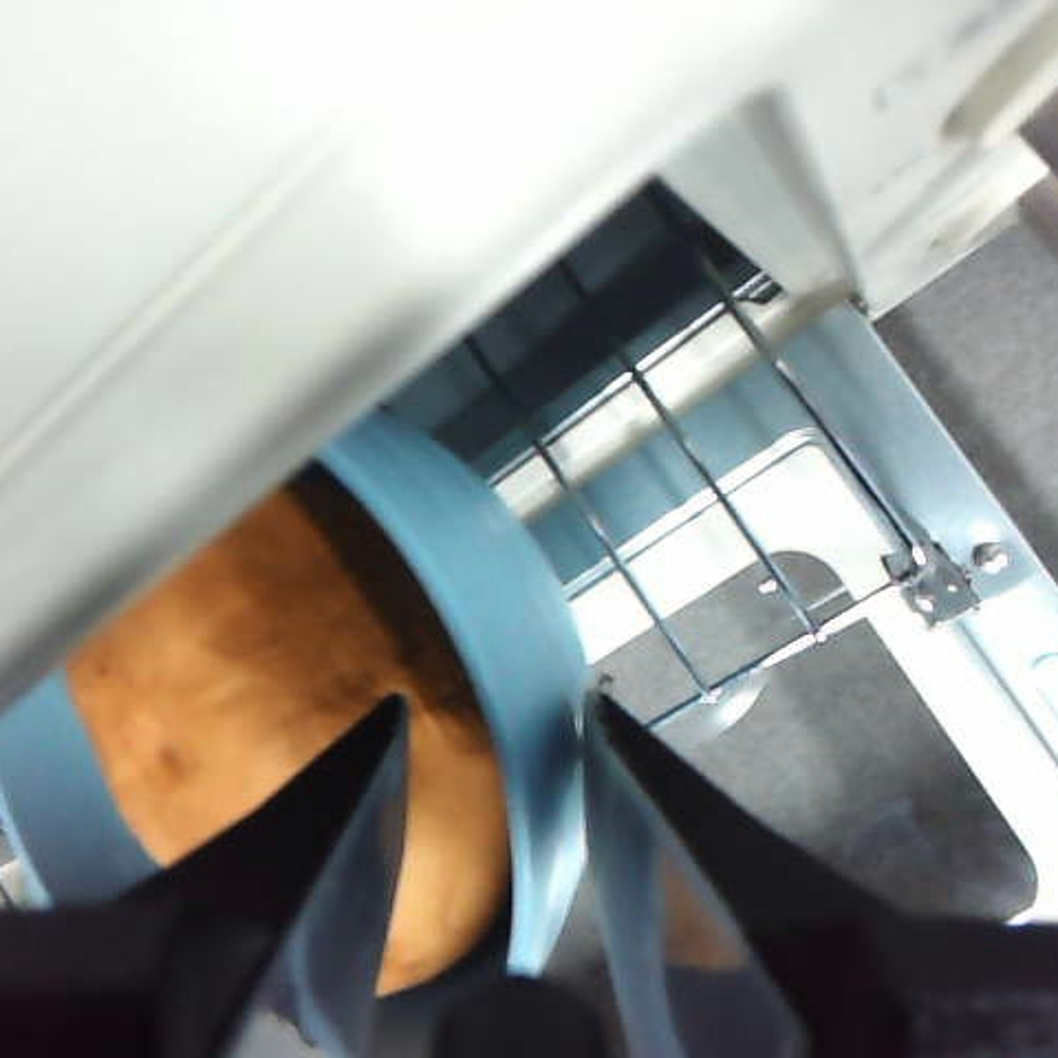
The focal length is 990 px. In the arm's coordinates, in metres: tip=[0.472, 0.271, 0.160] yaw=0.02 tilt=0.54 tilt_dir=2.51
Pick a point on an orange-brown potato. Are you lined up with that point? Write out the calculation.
Orange-brown potato: at (245, 737)
Spot straight below the gripper: (579, 680)
Error right in the picture: about -0.037 m
Error up in the picture: about -0.005 m
Picture right, in the arm's axes = (cos(yaw), sin(yaw)) = (cos(0.02), sin(0.02)) = (1.000, 0.020)
Picture up, in the arm's axes = (-sin(yaw), cos(yaw)) = (-0.020, 1.000)
Move = error right * picture right + error up * picture up = -0.037 * (1.000, 0.020) + (-0.005) * (-0.020, 1.000) = (-0.037, -0.006) m
Goal = tip + move = (0.472, 0.271) + (-0.037, -0.006) = (0.435, 0.265) m
Length of the move = sqrt((-0.037)^2 + (-0.006)^2) = 0.037 m
Lined up (within 0.02 m)? 0.037 >= 0.02, so no
